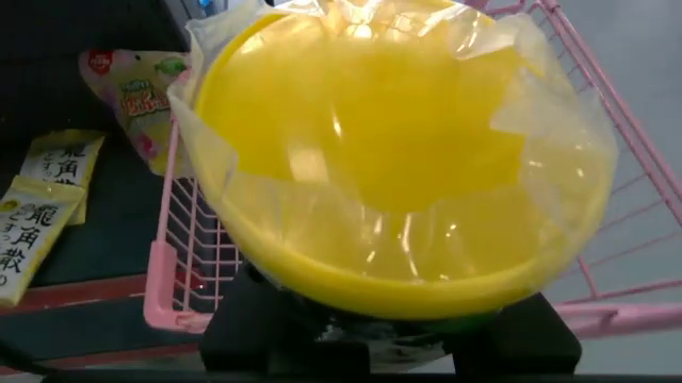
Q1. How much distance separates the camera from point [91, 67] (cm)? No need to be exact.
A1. Around 50 centimeters.

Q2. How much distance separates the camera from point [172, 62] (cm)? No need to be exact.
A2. Around 49 centimeters.

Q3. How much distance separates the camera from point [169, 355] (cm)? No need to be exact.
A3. Around 88 centimeters.

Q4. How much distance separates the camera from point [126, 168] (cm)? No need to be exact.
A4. Around 62 centimeters.

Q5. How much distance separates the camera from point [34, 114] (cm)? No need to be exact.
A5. Around 61 centimeters.

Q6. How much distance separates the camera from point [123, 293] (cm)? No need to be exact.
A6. Around 55 centimeters.

